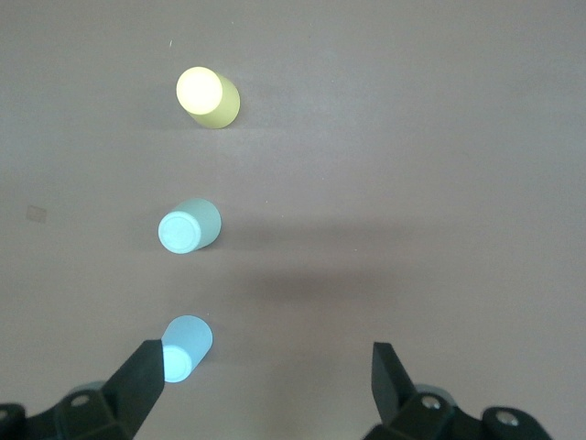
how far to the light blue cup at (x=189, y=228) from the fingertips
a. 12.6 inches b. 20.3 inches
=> a
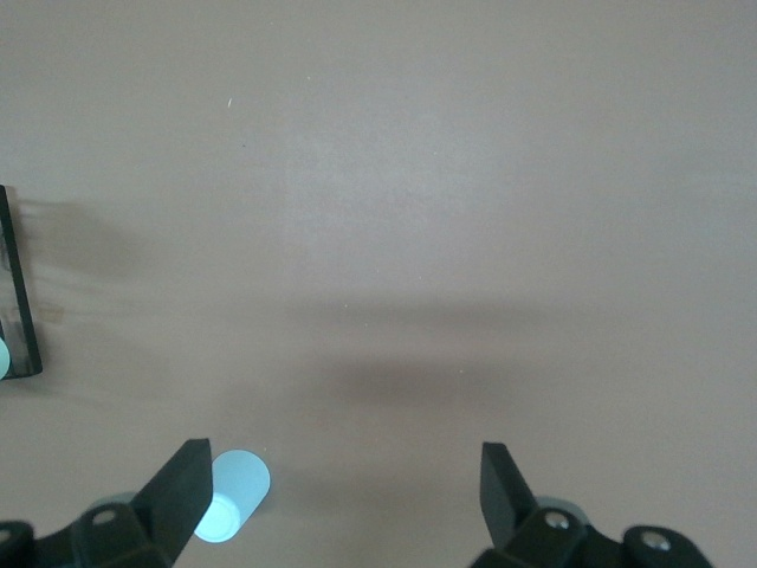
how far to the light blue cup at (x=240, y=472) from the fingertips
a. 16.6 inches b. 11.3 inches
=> a
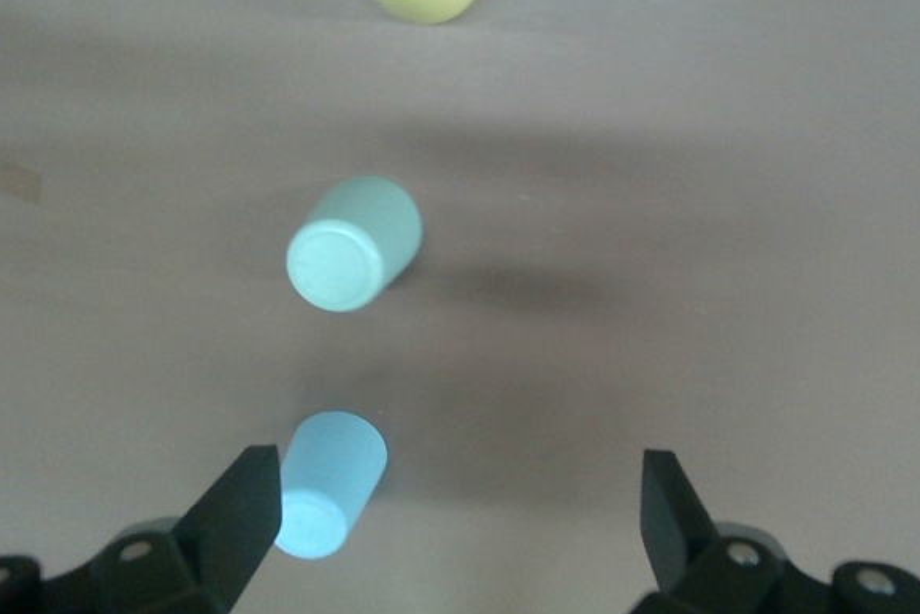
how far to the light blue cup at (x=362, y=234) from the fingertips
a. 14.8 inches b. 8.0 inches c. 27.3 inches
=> b
